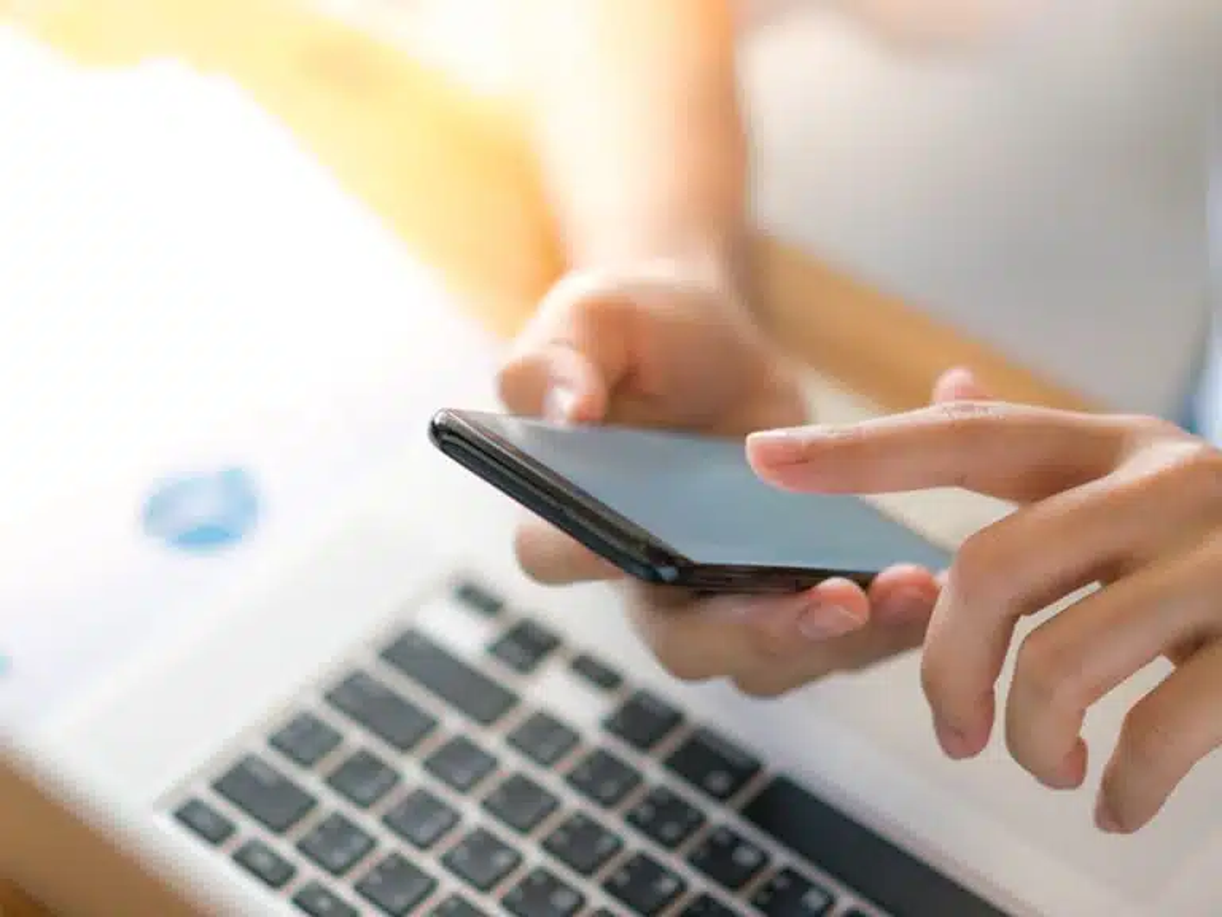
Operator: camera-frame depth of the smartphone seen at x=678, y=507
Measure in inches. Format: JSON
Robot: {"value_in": 22.5}
